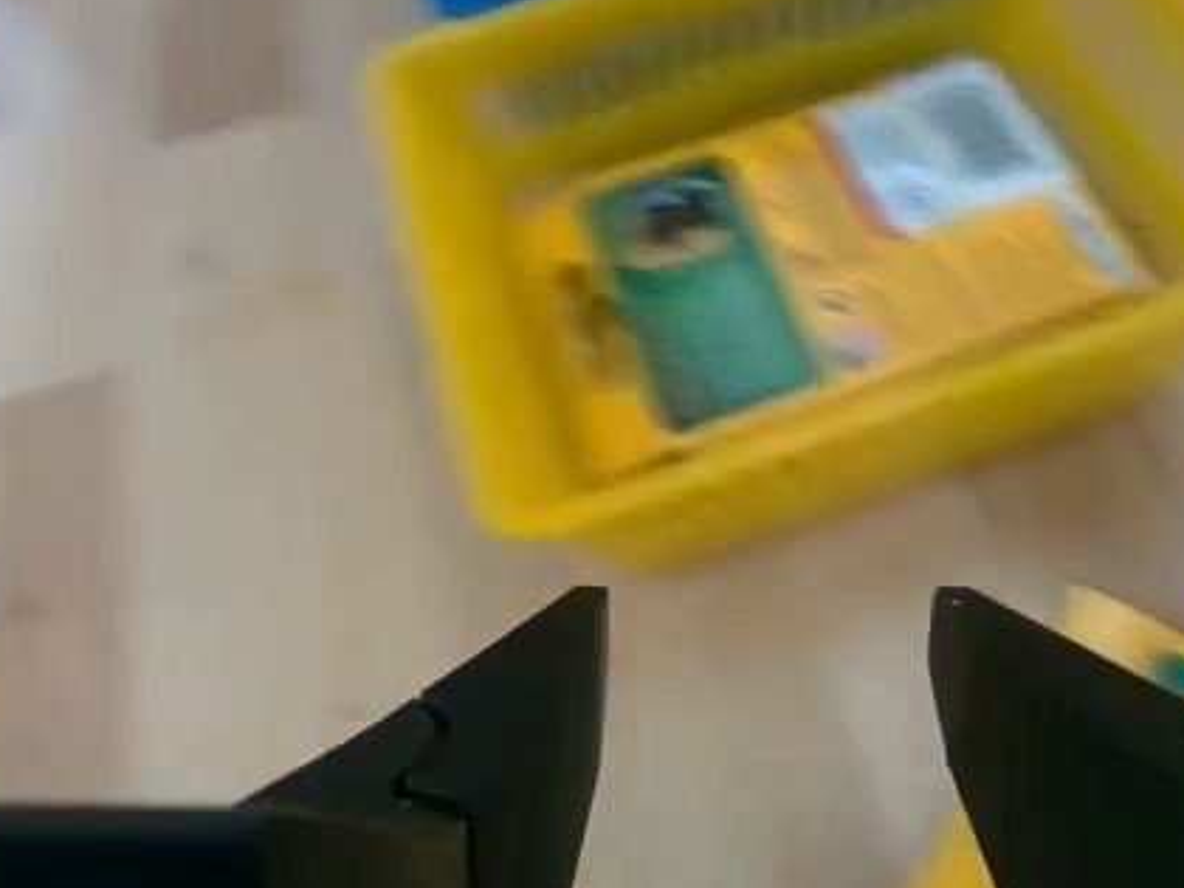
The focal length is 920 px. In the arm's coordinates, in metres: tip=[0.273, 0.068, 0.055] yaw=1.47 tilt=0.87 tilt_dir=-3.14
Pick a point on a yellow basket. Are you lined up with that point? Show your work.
Yellow basket: at (697, 43)
Spot straight below the gripper: (784, 744)
Offset right in the image: about -0.011 m
Offset up in the image: about 0.138 m
Image right, in the arm's axes = (cos(yaw), sin(yaw)) = (cos(1.47), sin(1.47)) = (0.101, 0.995)
Image up, in the arm's axes = (-sin(yaw), cos(yaw)) = (-0.995, 0.101)
Move = offset right * image right + offset up * image up = -0.011 * (0.101, 0.995) + 0.138 * (-0.995, 0.101) = (-0.138, 0.003) m
New position = tip + move = (0.273, 0.068) + (-0.138, 0.003) = (0.135, 0.071) m
Distance to move = sqrt((-0.138)^2 + 0.003^2) = 0.138 m
Lined up (within 0.02 m)? 0.138 >= 0.02, so no
